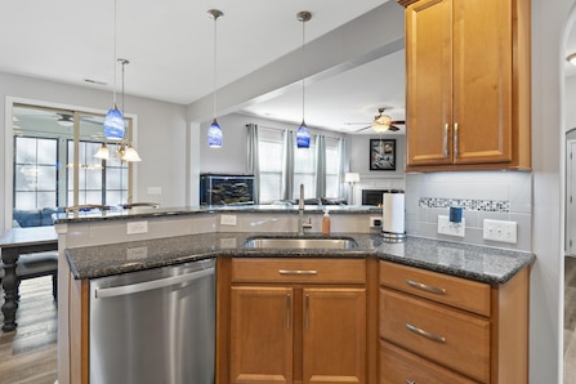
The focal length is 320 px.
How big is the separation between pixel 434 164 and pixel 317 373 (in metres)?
1.41

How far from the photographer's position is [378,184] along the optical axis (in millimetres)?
8931

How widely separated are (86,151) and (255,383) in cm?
484

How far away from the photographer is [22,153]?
4.75m

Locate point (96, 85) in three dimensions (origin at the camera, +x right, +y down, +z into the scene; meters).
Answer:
(-2.93, -1.64, 4.99)

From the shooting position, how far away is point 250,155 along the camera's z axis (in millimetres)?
6713

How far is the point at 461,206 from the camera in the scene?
2008mm

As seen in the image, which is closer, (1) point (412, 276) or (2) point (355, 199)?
(1) point (412, 276)

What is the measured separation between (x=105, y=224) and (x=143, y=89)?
147 inches

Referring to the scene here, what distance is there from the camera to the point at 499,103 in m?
1.60

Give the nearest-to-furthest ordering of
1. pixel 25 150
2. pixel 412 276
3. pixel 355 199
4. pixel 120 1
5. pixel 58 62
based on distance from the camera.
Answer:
pixel 412 276 < pixel 120 1 < pixel 58 62 < pixel 25 150 < pixel 355 199

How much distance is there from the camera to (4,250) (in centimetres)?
278

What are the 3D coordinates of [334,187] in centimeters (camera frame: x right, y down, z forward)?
(130, -14, 879)

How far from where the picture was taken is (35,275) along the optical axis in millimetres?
3023

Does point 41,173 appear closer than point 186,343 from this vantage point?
No

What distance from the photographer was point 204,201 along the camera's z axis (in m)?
5.97

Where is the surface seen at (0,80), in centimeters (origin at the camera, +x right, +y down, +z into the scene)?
(-382, -150, 439)

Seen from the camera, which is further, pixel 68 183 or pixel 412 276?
pixel 68 183

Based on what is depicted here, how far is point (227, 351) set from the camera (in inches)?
76.5

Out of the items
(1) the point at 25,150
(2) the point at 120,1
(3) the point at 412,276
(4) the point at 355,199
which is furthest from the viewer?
(4) the point at 355,199

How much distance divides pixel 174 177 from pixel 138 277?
4.60 meters

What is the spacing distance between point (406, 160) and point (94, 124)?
5.19 m

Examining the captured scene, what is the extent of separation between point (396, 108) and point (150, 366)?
229 inches
